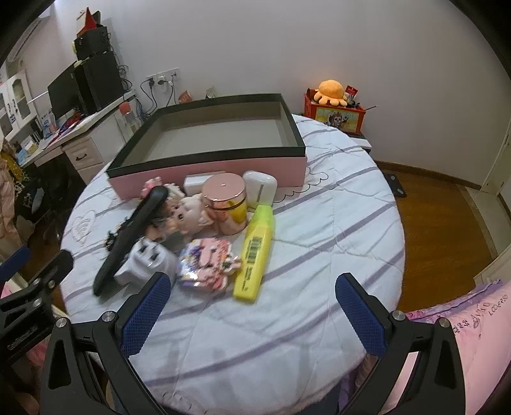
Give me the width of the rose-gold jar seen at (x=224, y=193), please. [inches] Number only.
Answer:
1.6
